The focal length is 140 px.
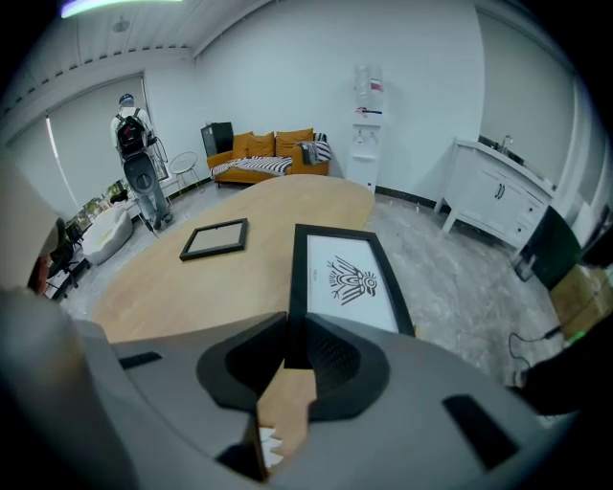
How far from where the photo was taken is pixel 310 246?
147 mm

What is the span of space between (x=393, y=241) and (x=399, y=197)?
0.869m

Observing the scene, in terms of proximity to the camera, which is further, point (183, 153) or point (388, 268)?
point (183, 153)

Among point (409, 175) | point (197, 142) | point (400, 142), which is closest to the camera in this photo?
point (400, 142)

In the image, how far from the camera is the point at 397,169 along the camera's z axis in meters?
1.251

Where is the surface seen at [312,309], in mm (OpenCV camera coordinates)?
(11, 54, 114)

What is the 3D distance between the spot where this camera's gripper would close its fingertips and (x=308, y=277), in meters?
0.036

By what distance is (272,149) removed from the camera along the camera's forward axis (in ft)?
5.545

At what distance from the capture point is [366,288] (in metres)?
0.126

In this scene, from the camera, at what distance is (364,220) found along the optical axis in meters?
0.342

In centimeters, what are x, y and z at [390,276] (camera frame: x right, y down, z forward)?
(9.3, 3.2, 13.2)

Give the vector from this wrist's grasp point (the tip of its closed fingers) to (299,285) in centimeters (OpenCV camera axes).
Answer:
(0.7, -1.7, 1.8)

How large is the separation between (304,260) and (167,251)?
37.8 centimetres

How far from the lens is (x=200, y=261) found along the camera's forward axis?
26.4 cm

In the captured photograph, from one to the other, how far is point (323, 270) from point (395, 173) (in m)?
1.721

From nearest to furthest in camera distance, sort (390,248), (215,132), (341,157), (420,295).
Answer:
(420,295)
(390,248)
(341,157)
(215,132)

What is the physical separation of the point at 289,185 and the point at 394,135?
54.11 inches

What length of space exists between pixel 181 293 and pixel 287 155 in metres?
1.776

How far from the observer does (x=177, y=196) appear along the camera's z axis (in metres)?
2.181

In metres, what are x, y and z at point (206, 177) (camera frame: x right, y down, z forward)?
(-1.859, -1.349, 2.451)

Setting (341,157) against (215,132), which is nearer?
(341,157)

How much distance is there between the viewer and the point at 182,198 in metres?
2.056

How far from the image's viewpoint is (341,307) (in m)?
0.116

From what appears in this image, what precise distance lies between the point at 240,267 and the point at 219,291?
2.21 inches

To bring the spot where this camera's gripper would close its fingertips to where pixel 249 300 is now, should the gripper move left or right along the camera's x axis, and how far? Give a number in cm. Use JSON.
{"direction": "left", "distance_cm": 6.7}

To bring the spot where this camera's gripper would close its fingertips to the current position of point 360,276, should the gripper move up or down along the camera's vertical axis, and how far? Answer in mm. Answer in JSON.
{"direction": "up", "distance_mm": 23}

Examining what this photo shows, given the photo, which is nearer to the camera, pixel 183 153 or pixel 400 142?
pixel 400 142
